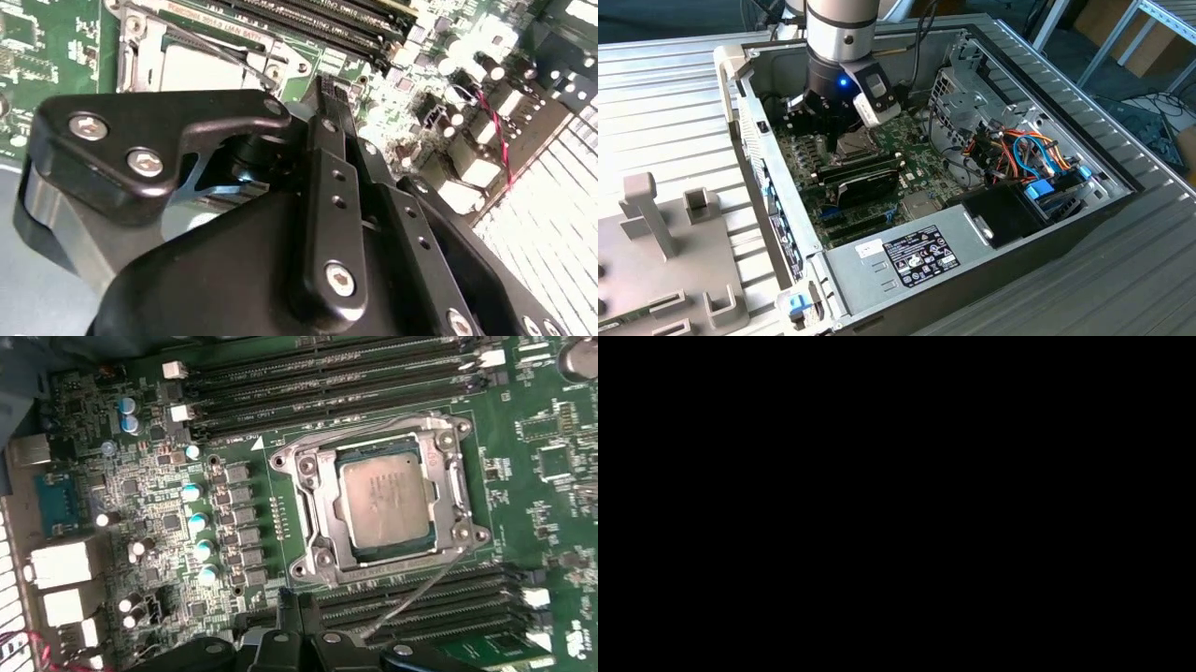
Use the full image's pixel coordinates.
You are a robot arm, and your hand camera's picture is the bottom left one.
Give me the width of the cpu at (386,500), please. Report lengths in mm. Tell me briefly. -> The estimated width of the cpu at (386,500) is 42 millimetres.
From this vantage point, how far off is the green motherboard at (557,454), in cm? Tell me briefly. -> Seen from the camera, the green motherboard at (557,454) lies at a depth of 21.1 centimetres.
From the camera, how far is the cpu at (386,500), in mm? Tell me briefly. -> From the lens, the cpu at (386,500) is about 201 millimetres away.
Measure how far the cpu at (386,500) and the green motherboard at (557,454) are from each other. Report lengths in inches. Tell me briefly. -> The cpu at (386,500) and the green motherboard at (557,454) sit about 3.8 inches from each other.
